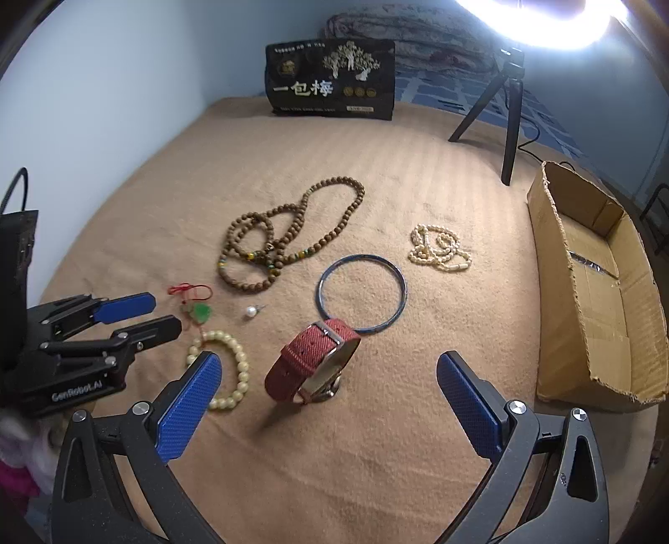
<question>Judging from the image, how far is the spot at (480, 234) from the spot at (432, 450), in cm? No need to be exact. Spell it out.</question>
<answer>twenty centimetres</answer>
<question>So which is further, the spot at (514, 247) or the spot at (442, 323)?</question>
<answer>the spot at (514, 247)</answer>
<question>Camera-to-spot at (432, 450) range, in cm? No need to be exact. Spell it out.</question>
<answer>thirteen centimetres</answer>
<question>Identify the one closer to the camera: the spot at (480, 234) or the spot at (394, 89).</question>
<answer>the spot at (480, 234)</answer>
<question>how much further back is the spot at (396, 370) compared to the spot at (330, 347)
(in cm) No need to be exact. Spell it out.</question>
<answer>four centimetres</answer>
